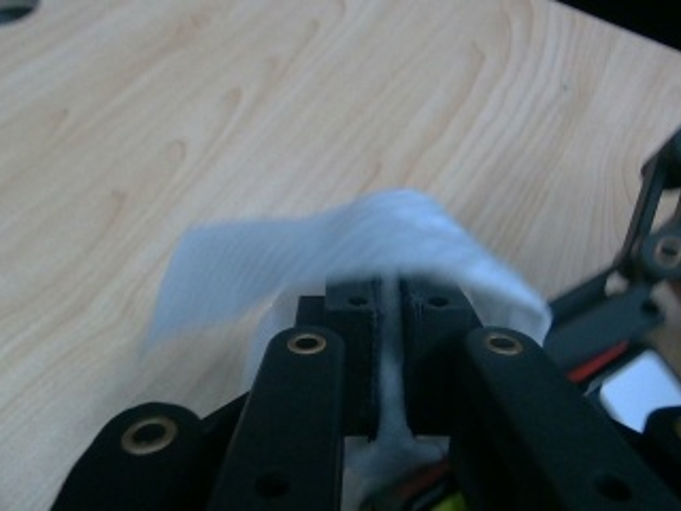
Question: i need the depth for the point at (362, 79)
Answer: 28.1 cm

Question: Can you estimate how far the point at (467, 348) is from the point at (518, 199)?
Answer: 19.5 cm

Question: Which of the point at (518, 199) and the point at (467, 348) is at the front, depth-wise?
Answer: The point at (467, 348)

